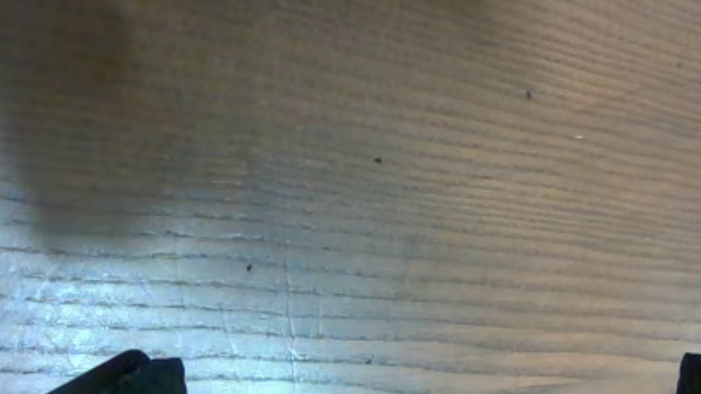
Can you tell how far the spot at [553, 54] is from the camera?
179 millimetres.
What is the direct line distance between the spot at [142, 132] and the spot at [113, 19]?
28 millimetres.
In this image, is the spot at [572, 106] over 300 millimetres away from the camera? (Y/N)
N.
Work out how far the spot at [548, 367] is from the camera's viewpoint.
211 millimetres.
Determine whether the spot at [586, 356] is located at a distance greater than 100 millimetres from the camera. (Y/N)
Y.
